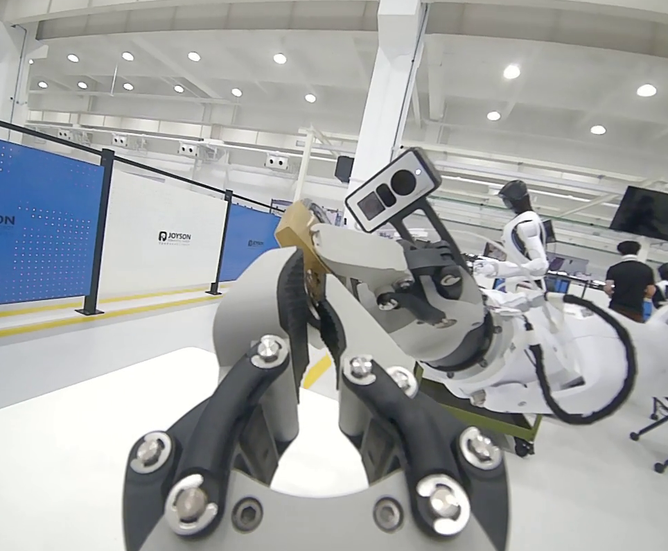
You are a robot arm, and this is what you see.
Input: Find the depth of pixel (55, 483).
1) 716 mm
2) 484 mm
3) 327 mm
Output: 3
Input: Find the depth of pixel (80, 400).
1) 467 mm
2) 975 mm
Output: 1
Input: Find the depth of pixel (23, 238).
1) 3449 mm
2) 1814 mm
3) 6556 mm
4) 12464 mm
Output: 2
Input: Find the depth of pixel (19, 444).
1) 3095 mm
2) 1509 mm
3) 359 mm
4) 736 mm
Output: 3
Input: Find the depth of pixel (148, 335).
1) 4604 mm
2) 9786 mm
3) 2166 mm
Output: 3
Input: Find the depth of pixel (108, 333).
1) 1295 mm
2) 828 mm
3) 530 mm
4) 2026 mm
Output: 4
